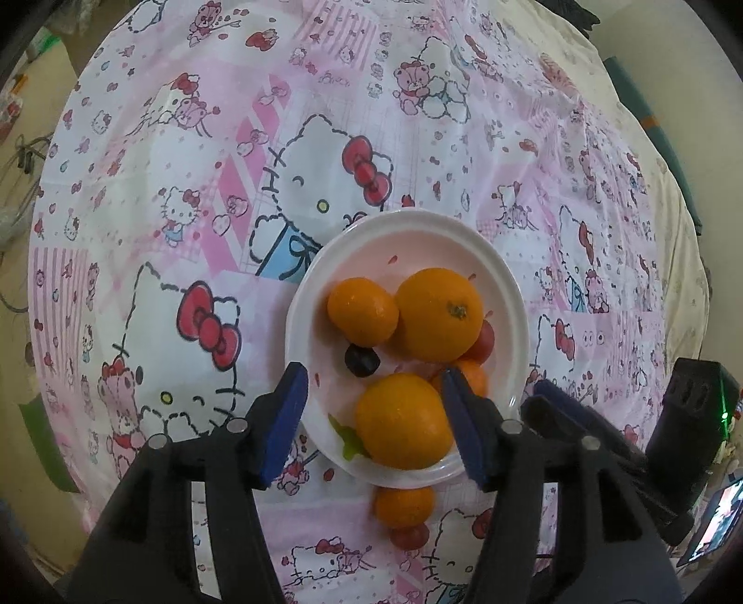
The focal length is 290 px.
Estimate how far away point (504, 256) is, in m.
0.25
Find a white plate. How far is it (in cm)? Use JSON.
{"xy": [388, 246], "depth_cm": 19.6}
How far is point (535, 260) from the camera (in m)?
0.26
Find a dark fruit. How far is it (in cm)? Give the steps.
Pixel: (362, 361)
Opposite edges: (344, 357), (378, 366)
Apparent size = √((378 - 344)² + (366 - 357)²) = 35 px
Real size ≈ 2.3 cm
Distance from the camera = focal length × real size / apparent size = 290 × 2.3 / 35 = 19.1 cm
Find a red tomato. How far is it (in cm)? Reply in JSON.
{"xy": [481, 351], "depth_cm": 20.3}
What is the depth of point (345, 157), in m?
0.20
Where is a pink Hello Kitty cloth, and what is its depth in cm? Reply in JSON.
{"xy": [223, 137], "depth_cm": 15.0}
